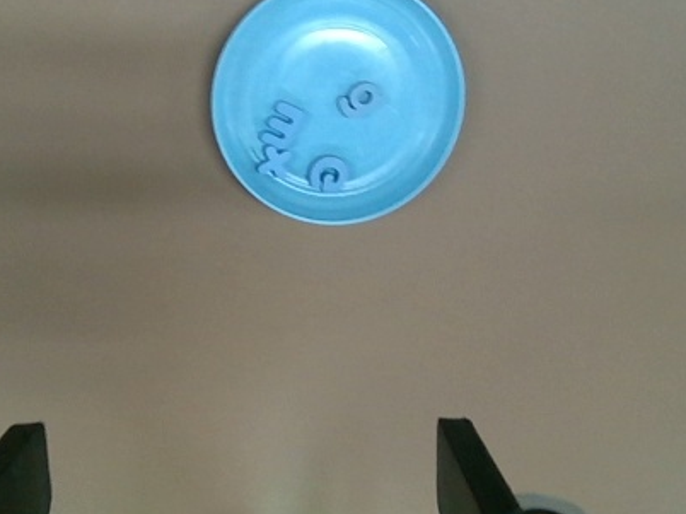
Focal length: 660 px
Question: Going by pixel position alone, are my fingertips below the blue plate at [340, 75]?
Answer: yes

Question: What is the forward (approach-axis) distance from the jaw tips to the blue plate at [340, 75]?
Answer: 37.3 cm

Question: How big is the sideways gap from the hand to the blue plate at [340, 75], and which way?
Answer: 5.7 cm to the right

